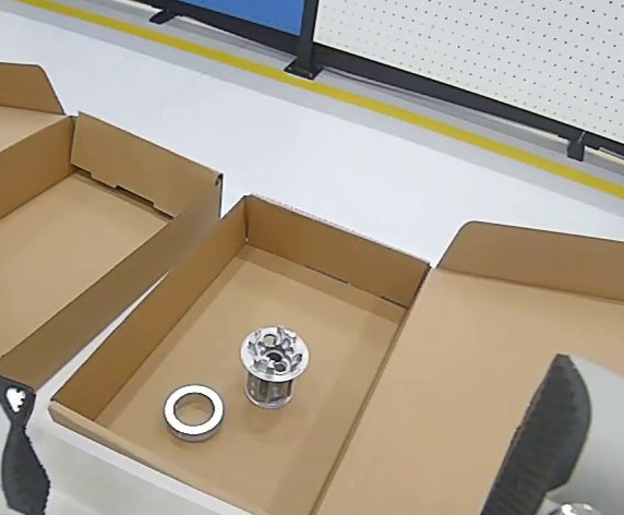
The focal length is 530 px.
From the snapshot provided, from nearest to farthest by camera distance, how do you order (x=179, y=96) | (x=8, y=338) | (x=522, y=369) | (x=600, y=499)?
1. (x=600, y=499)
2. (x=522, y=369)
3. (x=8, y=338)
4. (x=179, y=96)

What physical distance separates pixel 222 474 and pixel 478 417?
0.666 feet

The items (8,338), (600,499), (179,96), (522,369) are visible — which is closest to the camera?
(600,499)

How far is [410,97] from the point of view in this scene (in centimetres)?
195.9

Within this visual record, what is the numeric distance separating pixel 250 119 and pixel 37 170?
3.670 ft

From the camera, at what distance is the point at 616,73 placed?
65.12 inches

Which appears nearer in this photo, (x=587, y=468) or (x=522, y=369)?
(x=587, y=468)

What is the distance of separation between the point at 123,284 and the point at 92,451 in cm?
20.3

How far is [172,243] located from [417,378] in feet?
0.949

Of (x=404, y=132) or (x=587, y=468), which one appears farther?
(x=404, y=132)

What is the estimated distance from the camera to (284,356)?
17.08 inches

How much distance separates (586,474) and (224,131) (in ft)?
5.277

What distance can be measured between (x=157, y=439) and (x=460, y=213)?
1.202 meters

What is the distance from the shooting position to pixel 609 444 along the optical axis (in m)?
0.078

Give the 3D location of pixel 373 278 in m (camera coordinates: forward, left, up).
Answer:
(0.556, -0.060, -0.032)

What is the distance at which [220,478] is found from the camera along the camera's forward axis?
1.297 feet

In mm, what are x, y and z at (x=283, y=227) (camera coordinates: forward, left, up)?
(577, 35, 22)

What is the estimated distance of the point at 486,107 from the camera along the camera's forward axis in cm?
186.9

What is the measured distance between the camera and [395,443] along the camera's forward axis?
360mm

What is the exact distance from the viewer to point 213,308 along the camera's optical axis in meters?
0.534

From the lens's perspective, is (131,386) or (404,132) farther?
(404,132)

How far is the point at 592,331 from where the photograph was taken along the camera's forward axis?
1.422 ft

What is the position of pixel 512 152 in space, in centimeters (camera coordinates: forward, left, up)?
(176.8, -63.2, 31.3)
